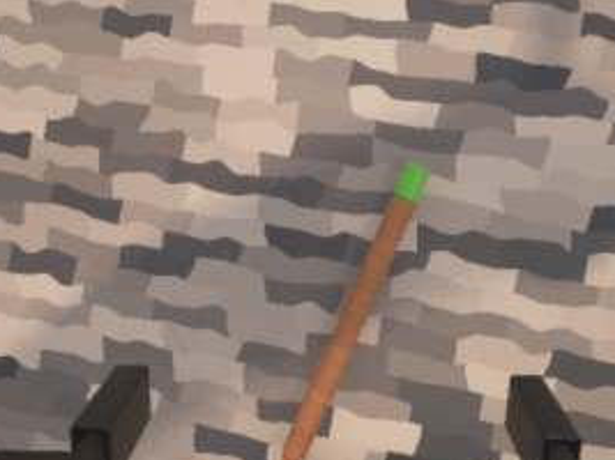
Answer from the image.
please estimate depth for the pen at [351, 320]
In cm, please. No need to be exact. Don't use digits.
twenty-six centimetres
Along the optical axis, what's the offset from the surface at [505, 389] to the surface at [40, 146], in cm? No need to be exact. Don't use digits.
six centimetres
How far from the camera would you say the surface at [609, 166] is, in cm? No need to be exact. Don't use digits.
twenty-five centimetres
